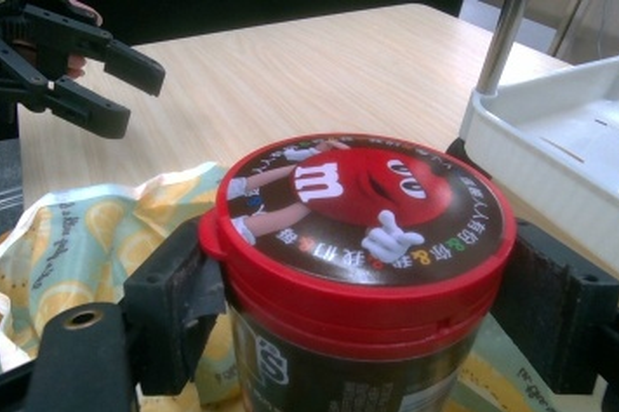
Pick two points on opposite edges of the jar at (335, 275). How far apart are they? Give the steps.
Physical size ≈ 5.1 cm
Opposite edges: (225, 275), (499, 275)
Apparent size = 499 - 225 = 274 px
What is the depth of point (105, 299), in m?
0.152
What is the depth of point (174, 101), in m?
0.370
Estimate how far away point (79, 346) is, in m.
0.055
